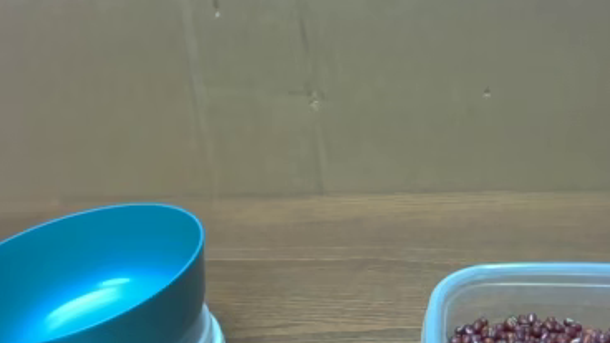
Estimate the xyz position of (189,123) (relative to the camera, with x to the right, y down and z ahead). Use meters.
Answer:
(-0.140, -0.058, 0.675)

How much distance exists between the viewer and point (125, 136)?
2.322 feet

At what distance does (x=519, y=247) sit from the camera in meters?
0.48

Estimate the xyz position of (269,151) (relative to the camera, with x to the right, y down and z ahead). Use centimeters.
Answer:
(-4.2, -2.3, 65.9)

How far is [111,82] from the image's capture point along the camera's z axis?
2.247 ft

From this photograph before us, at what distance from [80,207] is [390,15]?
0.47 m

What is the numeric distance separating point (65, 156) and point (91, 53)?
153 mm

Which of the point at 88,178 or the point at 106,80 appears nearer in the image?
the point at 106,80

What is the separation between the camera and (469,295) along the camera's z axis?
1.058 ft

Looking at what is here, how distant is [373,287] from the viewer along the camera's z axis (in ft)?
1.49

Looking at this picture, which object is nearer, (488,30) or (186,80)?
(488,30)

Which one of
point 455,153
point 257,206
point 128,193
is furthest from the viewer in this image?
point 128,193

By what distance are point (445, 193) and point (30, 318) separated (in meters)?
0.43

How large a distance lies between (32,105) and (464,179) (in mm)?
560

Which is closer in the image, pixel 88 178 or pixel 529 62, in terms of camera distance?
pixel 529 62

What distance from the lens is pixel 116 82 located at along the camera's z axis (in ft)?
2.24

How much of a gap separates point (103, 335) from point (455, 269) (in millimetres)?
298

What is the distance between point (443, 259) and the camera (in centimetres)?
48.1

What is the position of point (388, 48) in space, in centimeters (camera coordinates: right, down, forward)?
(9.0, -13.0, 57.9)

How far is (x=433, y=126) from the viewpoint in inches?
23.33

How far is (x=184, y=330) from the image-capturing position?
330 mm

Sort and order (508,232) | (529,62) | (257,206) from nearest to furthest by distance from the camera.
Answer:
(508,232), (529,62), (257,206)

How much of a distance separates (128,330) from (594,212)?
451mm
